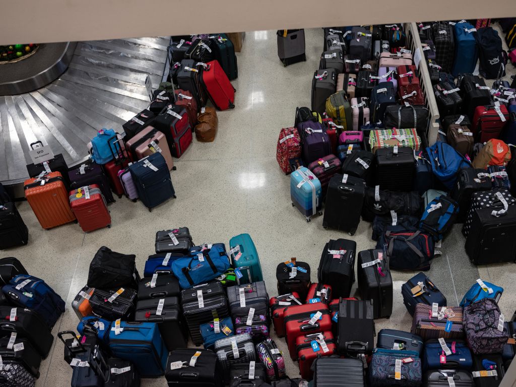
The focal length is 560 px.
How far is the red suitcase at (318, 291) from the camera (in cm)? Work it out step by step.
Edges: (307, 293), (331, 293)
Physical size ≈ 25.3 cm
Apparent size = 331 - 307 = 24 px
Depth = focal length * physical size / apparent size = 560 * 25.3 / 24 = 590.3 cm
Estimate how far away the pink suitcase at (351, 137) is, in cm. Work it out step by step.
Edges: (338, 138), (363, 136)
Physical size ≈ 32.8 cm
Apparent size = sqrt((363 - 338)^2 + (138 - 136)^2) = 25 px
Depth = focal length * physical size / apparent size = 560 * 32.8 / 25 = 734.7 cm
